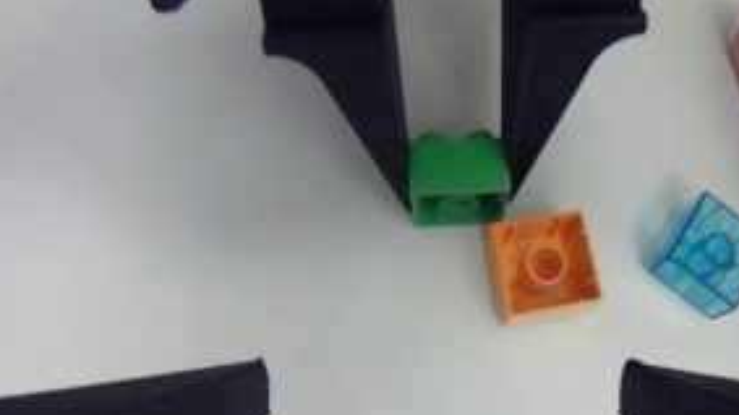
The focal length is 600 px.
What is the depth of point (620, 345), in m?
0.202
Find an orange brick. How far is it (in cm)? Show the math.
Location: (541, 264)
Opposite edges: (534, 218), (551, 313)
Size in pixels = sqrt((551 - 534)^2 + (313 - 218)^2) = 97 px
Physical size: about 3.2 cm
Depth = focal length * physical size / size in pixels = 600 * 3.2 / 97 = 19.8 cm
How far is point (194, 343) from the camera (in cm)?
19.5
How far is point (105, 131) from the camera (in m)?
0.221
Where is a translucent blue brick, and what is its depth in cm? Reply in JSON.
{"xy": [711, 254], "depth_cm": 19.5}
